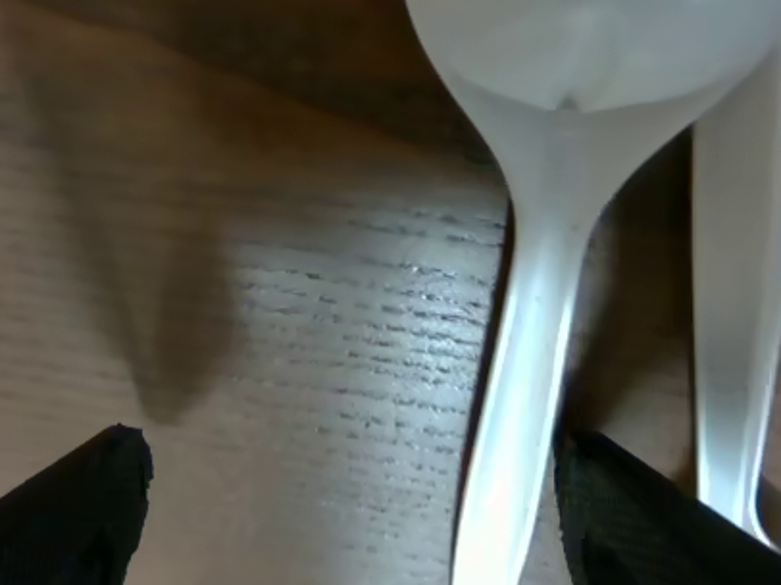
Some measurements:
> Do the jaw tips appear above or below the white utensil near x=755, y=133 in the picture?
below
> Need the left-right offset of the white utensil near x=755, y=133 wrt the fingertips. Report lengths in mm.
right: 43 millimetres
